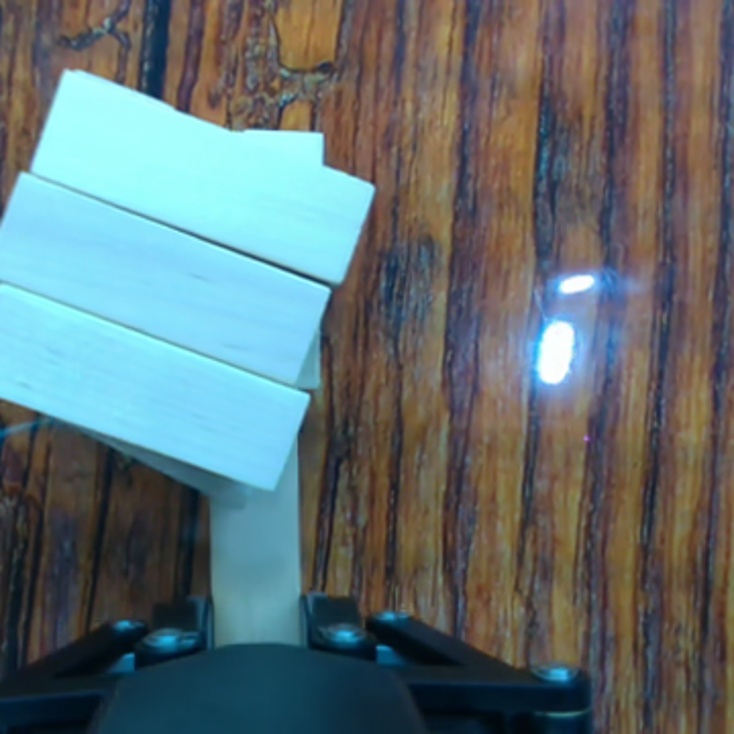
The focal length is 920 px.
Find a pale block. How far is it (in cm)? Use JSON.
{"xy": [58, 363], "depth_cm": 20.9}
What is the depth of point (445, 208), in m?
0.304
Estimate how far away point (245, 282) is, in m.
0.212
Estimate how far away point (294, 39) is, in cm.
30.0
